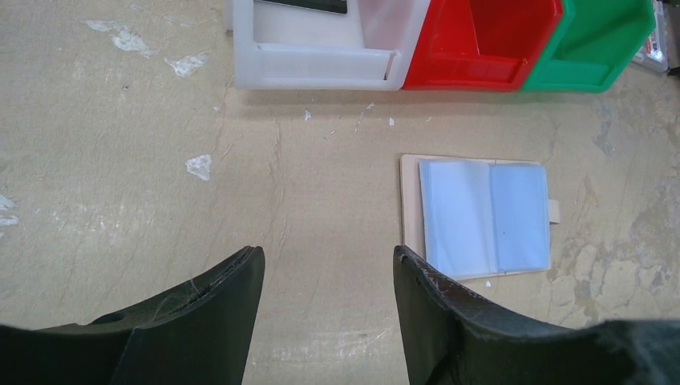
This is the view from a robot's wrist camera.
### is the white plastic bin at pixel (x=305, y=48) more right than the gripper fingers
no

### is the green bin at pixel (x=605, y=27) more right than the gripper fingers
yes

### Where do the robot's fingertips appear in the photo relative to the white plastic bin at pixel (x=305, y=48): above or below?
below

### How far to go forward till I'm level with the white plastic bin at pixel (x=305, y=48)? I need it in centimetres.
12.9

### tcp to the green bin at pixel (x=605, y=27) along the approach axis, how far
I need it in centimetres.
24.9

